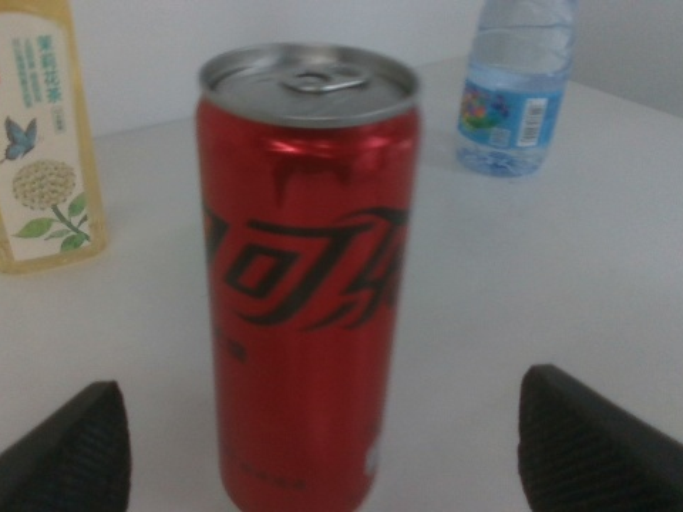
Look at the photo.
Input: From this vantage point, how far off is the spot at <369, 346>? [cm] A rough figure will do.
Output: 19 cm
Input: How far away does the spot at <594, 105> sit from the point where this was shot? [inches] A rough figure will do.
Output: 24 in
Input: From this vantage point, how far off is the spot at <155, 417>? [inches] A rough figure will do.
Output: 10 in
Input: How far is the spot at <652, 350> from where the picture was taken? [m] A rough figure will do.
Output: 0.31 m
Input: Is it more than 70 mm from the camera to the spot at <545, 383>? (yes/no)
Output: yes
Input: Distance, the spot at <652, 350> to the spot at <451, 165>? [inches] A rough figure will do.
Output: 8 in
